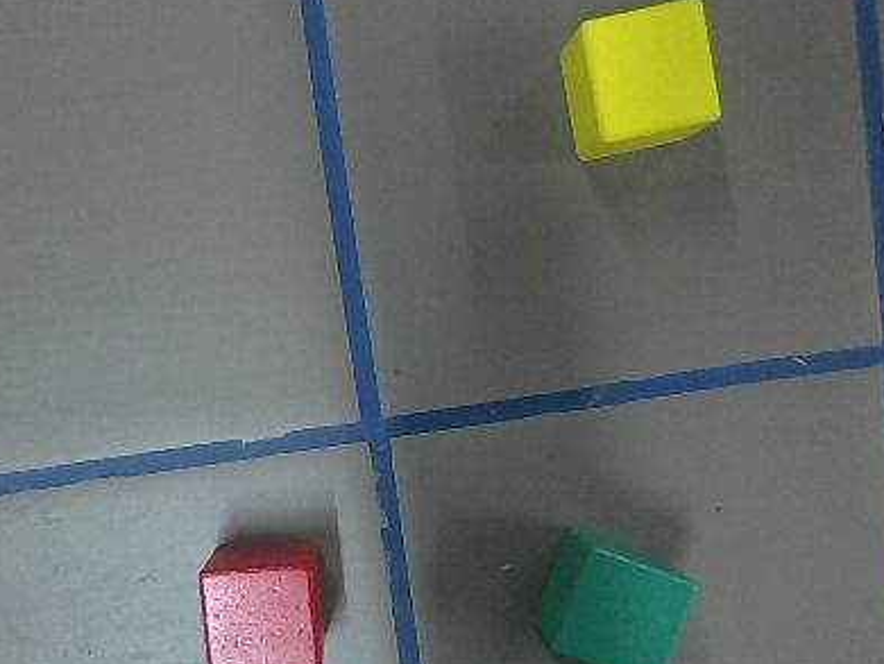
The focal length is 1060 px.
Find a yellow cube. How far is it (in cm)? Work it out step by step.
Location: (638, 66)
Edges: (568, 94), (712, 62)
Apparent size = sqrt((712 - 568)^2 + (94 - 62)^2) = 148 px
True size: about 5.7 cm
Depth = focal length * true size / apparent size = 1060 * 5.7 / 148 = 40.8 cm
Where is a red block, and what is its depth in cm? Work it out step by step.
Location: (261, 588)
Edges: (204, 614), (319, 606)
Apparent size = sqrt((319 - 204)^2 + (614 - 606)^2) = 115 px
True size: about 5.0 cm
Depth = focal length * true size / apparent size = 1060 * 5.0 / 115 = 46.1 cm
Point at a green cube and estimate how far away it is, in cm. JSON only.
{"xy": [613, 608], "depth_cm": 44.3}
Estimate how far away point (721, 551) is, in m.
0.49
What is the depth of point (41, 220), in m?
0.47
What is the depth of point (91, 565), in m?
0.50
